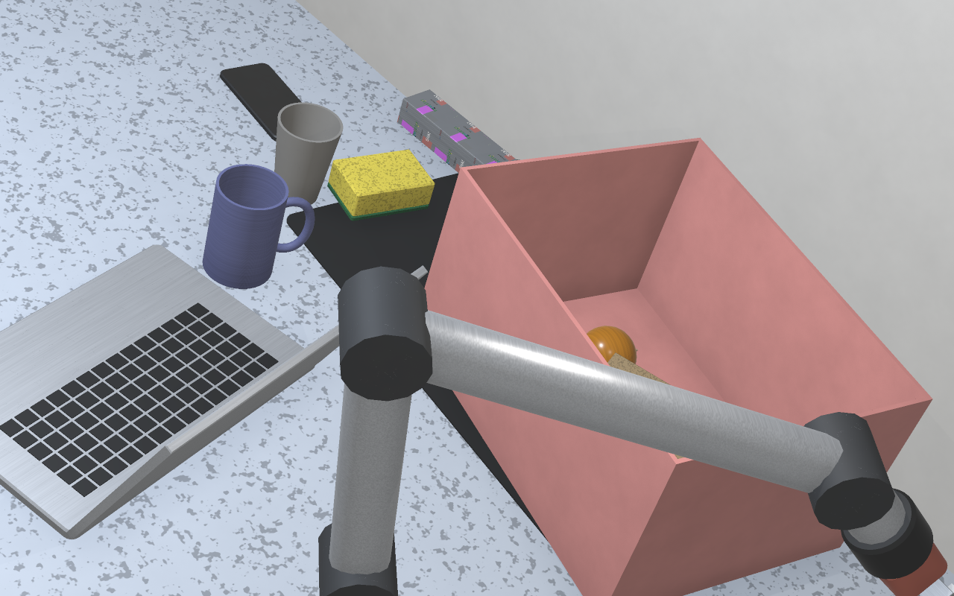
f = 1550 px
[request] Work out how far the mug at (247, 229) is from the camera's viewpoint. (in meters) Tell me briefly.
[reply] It's 1.59 metres away.
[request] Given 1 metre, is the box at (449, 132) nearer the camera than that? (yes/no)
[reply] no
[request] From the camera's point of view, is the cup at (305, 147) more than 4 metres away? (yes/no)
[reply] no
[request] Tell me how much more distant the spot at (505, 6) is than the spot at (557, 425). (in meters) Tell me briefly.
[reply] 0.87 metres, approximately.
